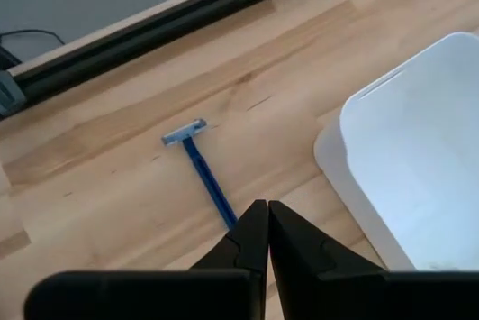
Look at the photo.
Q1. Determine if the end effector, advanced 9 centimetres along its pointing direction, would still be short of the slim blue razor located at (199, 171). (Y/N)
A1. Y

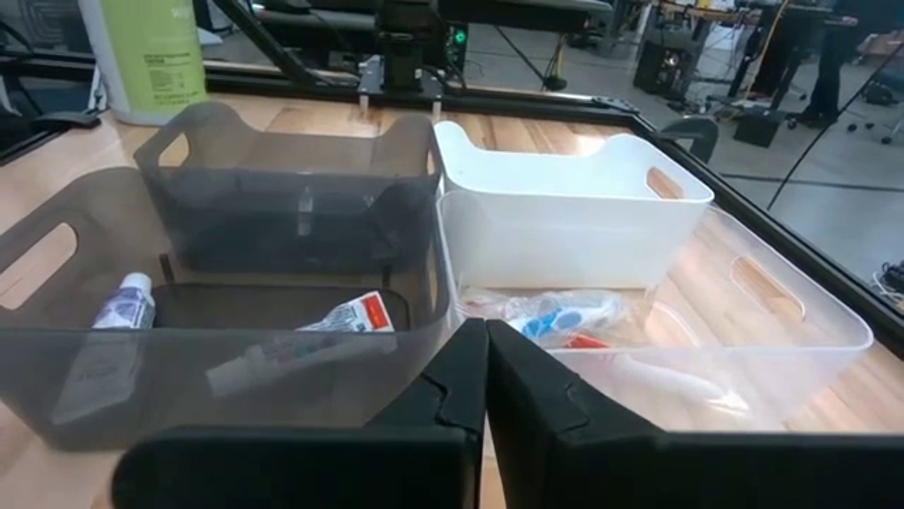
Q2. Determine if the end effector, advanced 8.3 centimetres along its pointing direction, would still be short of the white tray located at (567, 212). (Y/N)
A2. Y

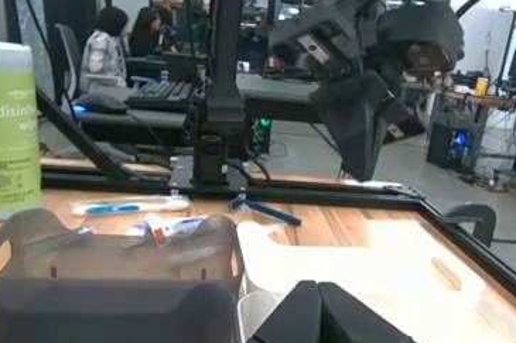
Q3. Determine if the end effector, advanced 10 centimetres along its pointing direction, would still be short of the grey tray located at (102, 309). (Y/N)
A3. Y

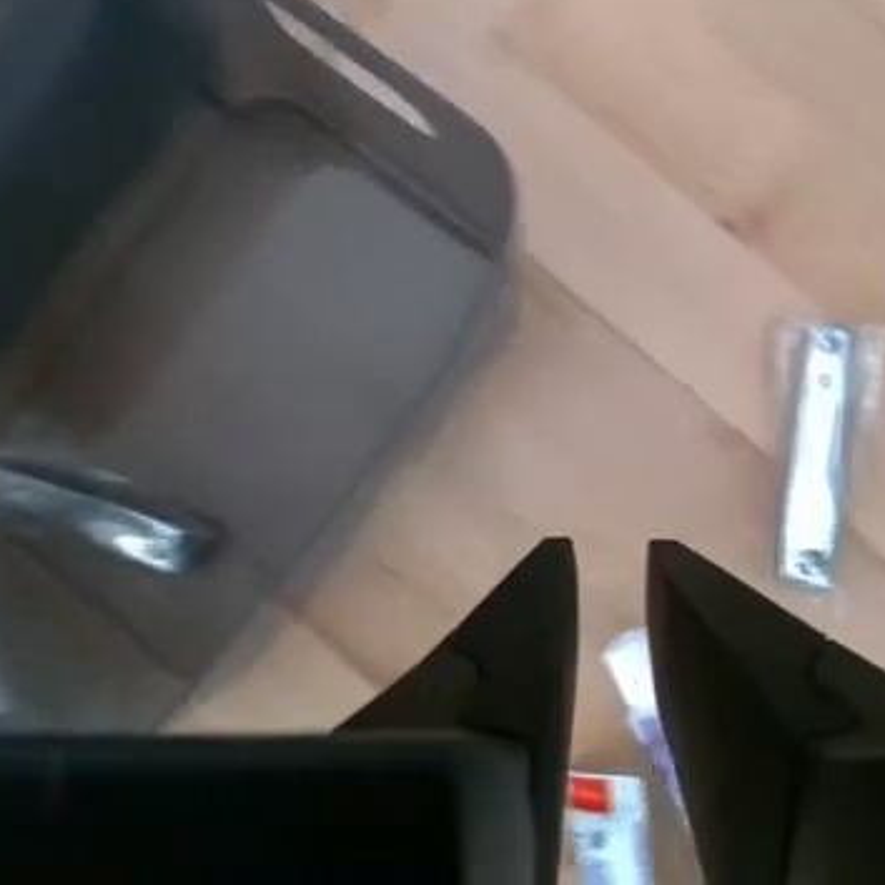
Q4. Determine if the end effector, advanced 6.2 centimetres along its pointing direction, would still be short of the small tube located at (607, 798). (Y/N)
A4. Y

